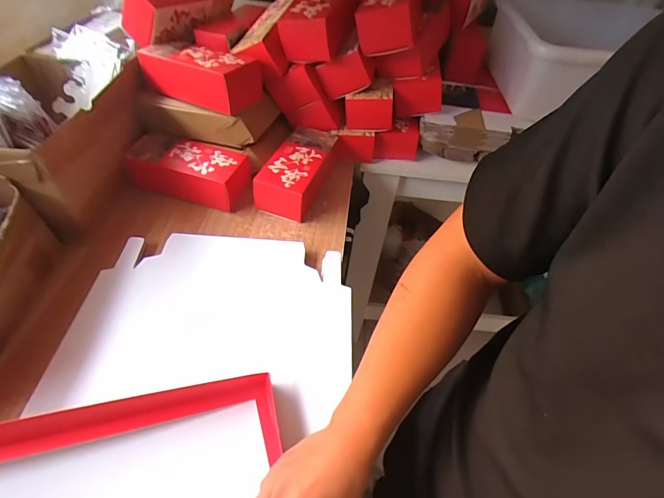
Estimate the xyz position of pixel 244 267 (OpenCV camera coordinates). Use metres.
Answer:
(-0.138, 0.030, 0.590)

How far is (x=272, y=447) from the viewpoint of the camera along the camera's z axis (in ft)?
1.389

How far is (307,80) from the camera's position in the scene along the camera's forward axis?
2.193ft

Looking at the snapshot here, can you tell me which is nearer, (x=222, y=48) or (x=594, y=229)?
(x=594, y=229)

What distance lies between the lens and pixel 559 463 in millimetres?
221

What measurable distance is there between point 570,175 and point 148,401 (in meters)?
0.422

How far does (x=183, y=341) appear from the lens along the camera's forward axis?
0.552 m

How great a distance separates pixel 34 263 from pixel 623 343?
2.123 feet

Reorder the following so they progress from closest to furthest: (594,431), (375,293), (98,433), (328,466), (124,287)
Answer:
(594,431) < (328,466) < (98,433) < (124,287) < (375,293)

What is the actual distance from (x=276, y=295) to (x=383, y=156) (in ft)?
1.324

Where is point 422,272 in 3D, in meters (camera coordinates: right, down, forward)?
(0.080, 0.021, 0.330)

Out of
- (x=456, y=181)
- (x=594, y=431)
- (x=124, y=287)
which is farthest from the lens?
(x=456, y=181)

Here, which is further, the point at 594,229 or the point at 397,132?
the point at 397,132

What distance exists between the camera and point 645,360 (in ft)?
0.599

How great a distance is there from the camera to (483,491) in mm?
291

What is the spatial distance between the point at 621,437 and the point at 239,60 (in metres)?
0.642

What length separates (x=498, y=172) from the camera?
0.292 m

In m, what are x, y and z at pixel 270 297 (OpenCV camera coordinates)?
(-0.095, 0.075, 0.577)

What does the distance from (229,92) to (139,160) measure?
0.627 feet

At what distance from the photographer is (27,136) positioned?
1.469ft

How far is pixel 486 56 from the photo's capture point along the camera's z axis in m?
0.853

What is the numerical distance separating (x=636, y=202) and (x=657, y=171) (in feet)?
0.057
